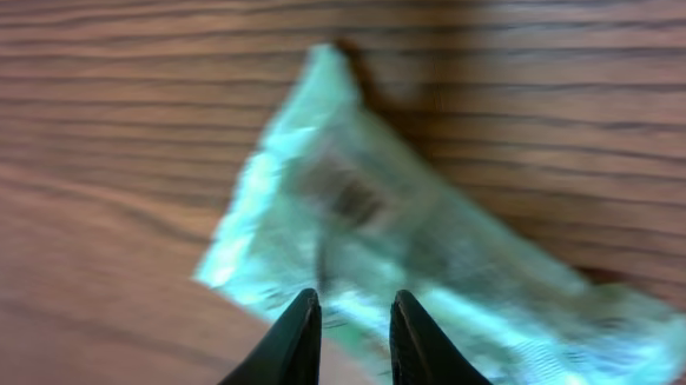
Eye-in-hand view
Give the fingertip-relative position of the packet @ (348, 225), gripper frame. (Unit: centimetres) Roughly is fine.
Answer: About 0 cm left, 1 cm up and 3 cm forward.
